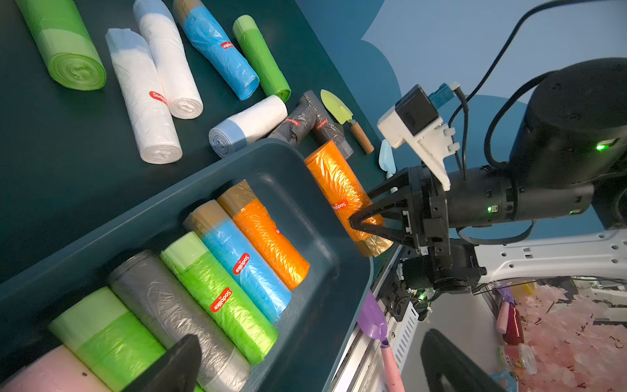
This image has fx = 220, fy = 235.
Compared with the spot now at the image centre, does the green roll near (188,257) slip out of the picture earlier or later when the camera turns left?
later
Working up from the photo's lower edge, would the blue roll near (203,30) be met later than the green roll near (188,257)?
yes
Towing the green roll near (188,257) and the blue roll near (203,30) away from the lens together, is the green roll near (188,257) the trailing one?
yes
Suppose the photo fades out column by column, beginning on the left. Is the green roll near (188,257) gone before the middle of the picture?
yes
